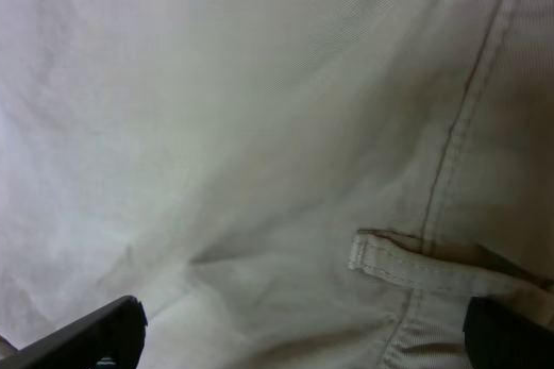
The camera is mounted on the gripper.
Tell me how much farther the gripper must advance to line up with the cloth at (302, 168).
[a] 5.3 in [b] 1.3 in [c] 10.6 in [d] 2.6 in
b
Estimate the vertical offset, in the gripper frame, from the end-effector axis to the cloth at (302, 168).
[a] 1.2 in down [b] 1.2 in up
b
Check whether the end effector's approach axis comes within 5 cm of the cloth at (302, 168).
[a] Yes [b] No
a
